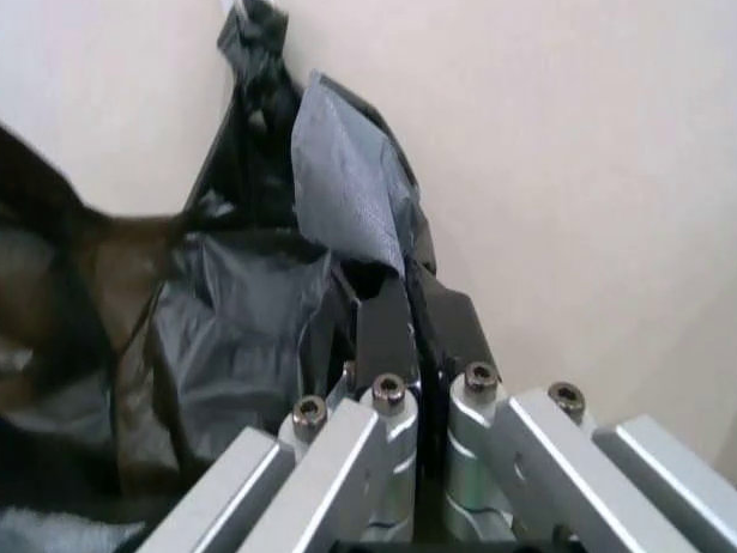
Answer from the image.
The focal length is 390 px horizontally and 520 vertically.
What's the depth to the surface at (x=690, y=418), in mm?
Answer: 479 millimeters.
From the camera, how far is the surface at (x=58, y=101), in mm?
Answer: 437 millimeters.
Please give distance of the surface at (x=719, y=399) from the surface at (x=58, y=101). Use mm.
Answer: 818 millimeters.
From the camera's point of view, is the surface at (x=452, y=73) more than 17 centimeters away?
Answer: Yep.
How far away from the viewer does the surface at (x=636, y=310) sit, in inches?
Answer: 17.6 inches.
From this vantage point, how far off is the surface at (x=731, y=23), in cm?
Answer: 37.0 centimeters.
